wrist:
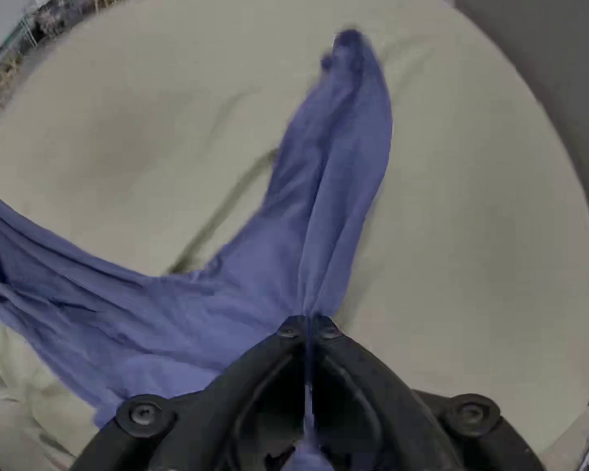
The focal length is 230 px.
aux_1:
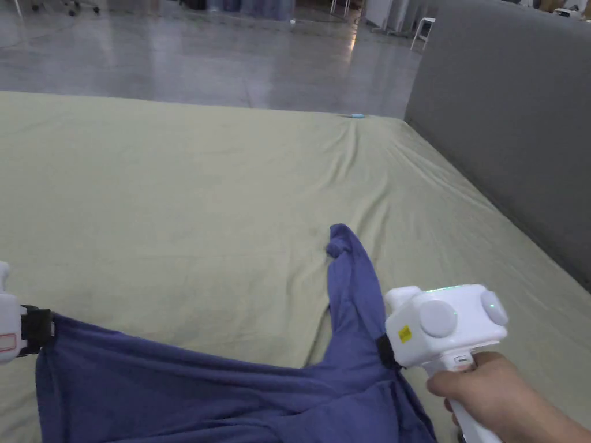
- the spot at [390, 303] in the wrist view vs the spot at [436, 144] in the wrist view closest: The spot at [390, 303] in the wrist view.
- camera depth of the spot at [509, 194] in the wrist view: 22 cm.
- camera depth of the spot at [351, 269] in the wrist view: 19 cm.
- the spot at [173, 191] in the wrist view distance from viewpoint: 21 cm.
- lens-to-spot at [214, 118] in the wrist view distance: 24 cm.
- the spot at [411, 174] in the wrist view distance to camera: 22 cm.
